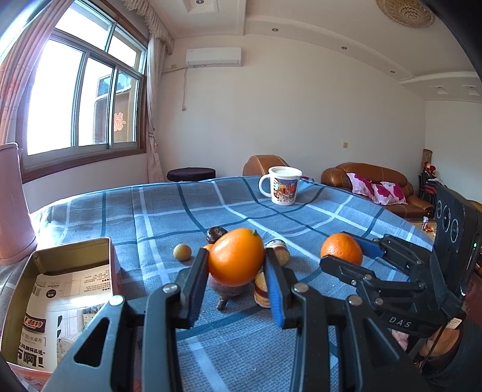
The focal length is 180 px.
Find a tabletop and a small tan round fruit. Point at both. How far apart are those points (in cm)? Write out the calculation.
Tabletop: at (156, 210), depth ≈ 41.5 cm
Small tan round fruit: at (182, 252), depth ≈ 25.6 cm
Difference in the image plane ≈ 12.6 cm
Depth difference = 41.5 - 25.6 = 15.9 cm
Straight-line distance = sqrt(difference in the image plane^2 + depth difference^2) = sqrt(12.6^2 + 15.9^2) = 20.3 cm
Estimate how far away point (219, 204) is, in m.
0.496
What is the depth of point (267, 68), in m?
2.105
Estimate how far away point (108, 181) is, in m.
1.452
